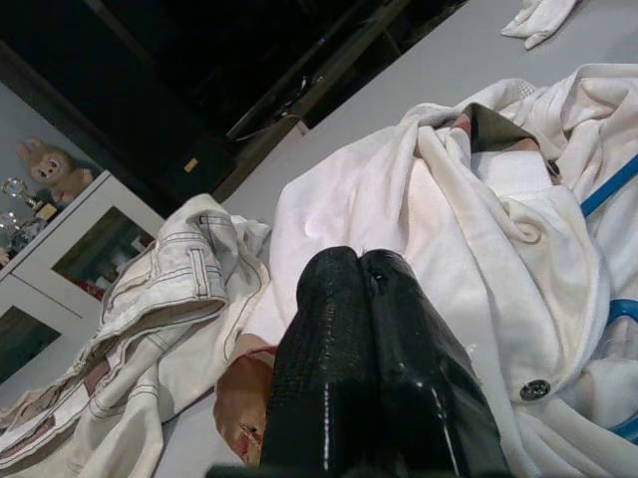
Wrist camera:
how far the surface at (516, 156) from the surface at (202, 404)
(in inches) Number only.
13.5

From the camera's viewpoint, is the surface at (202, 404) closer in than the surface at (240, 417)? Answer yes or no.
No

What distance separates the surface at (117, 450) from the camera in inches? Number only.
14.1

